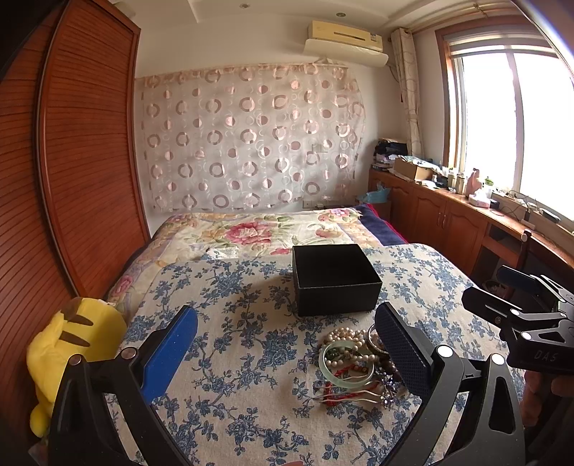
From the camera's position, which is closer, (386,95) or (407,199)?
(407,199)

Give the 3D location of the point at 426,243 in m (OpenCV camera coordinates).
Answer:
(1.113, -0.007, 1.508)

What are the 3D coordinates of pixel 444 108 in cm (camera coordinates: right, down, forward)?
(146.2, -125.7, 135.9)

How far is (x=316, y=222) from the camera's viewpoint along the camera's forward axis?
4.583 feet

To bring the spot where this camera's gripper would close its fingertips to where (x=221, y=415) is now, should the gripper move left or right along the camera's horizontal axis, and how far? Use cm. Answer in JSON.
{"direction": "left", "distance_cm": 7.1}

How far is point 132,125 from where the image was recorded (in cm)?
91.7

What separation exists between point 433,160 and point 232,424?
2376 mm

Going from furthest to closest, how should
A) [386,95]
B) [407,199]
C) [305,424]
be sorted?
[386,95], [407,199], [305,424]

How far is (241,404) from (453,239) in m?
1.603

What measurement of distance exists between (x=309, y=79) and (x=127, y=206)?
194.2cm

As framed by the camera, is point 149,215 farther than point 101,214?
Yes

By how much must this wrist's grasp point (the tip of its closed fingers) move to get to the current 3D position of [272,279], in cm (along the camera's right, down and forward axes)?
(-2.7, 3.2, 28.4)

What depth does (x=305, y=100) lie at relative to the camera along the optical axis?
71.59 inches

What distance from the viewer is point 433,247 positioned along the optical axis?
4.682ft

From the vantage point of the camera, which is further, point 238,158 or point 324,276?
point 238,158

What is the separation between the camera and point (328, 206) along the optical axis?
90.57 inches

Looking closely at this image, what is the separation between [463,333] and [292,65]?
235.5 centimetres

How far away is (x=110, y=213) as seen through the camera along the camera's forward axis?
813 millimetres

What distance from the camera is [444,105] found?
1343 millimetres

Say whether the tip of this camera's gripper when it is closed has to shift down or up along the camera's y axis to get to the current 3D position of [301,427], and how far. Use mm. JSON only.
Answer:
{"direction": "down", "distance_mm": 157}

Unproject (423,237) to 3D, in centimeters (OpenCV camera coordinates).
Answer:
(110.6, -5.1, 154.0)

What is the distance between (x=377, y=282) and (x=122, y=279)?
35.89 inches

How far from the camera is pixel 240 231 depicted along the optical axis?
51.75 inches

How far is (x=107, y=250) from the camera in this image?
30.53 inches

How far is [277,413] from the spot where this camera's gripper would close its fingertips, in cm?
16.0

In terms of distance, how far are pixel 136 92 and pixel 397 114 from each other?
9.337 ft

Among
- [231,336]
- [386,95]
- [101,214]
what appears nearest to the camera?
[231,336]
